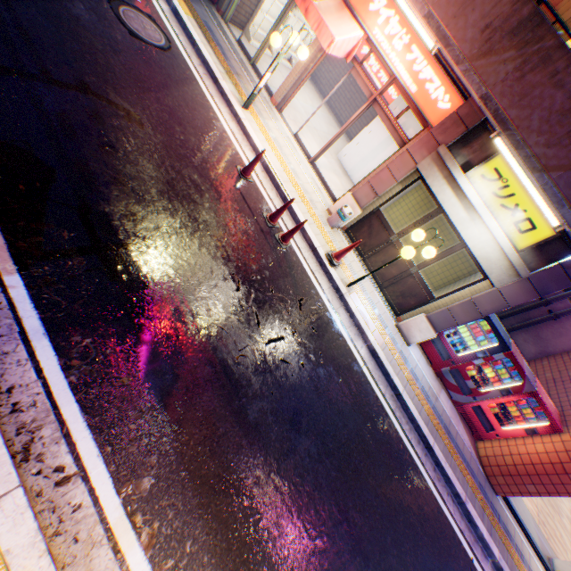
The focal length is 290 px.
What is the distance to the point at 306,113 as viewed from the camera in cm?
1171

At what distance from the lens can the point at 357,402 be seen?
19.7 ft

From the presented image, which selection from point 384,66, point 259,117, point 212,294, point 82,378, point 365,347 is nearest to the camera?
point 82,378

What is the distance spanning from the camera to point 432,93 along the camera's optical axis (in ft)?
21.8

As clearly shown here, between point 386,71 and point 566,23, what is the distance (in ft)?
11.5

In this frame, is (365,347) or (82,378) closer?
(82,378)

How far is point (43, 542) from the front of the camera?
2.31 metres

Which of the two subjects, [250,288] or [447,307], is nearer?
[250,288]

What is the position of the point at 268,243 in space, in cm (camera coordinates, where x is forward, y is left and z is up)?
(645, 37, 96)

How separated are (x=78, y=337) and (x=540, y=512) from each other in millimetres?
13912

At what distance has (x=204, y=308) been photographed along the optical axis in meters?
4.56

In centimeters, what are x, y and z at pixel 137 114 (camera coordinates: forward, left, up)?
(552, 285, 330)

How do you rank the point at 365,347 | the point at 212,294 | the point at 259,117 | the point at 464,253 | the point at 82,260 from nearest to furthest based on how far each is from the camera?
the point at 82,260
the point at 212,294
the point at 365,347
the point at 259,117
the point at 464,253

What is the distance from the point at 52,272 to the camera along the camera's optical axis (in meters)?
3.38

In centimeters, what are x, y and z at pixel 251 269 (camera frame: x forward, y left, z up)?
(567, 68, 31)

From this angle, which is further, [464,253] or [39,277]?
[464,253]

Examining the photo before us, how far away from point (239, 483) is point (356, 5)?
10.4 m

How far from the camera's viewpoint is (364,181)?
8289 millimetres

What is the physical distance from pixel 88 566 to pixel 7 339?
87.9 inches

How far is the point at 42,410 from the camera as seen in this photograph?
279 cm

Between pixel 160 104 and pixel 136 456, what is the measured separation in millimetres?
6542

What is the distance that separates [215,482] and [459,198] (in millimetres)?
7397

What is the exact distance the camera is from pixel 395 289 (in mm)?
8305
